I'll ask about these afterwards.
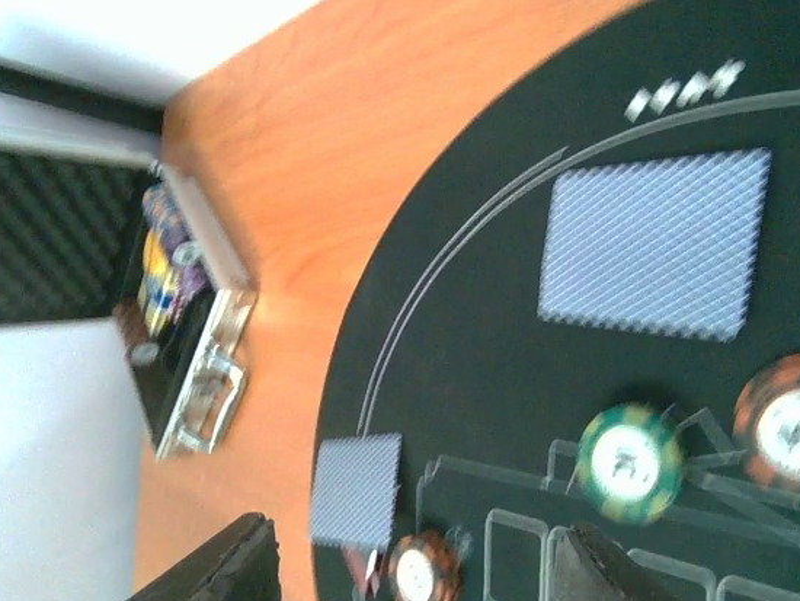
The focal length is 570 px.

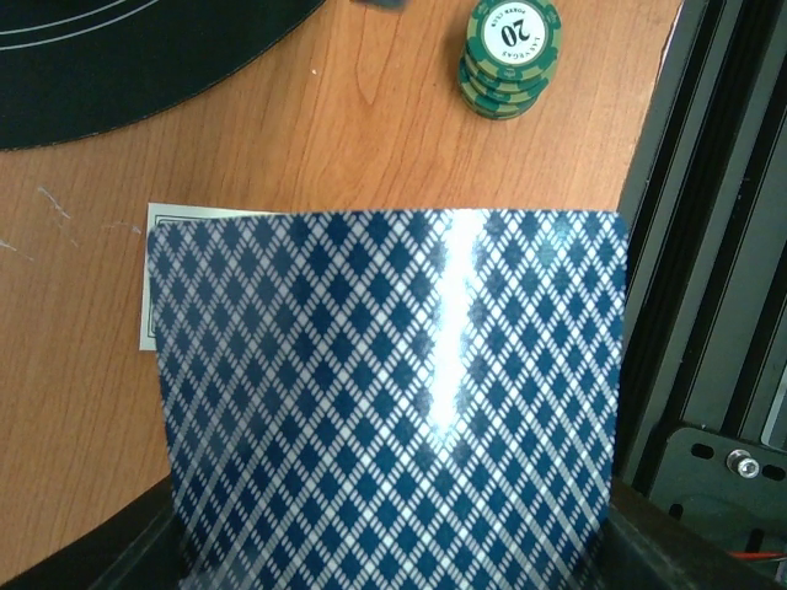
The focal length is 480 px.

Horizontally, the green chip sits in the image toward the right.
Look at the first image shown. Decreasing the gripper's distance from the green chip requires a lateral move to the right.
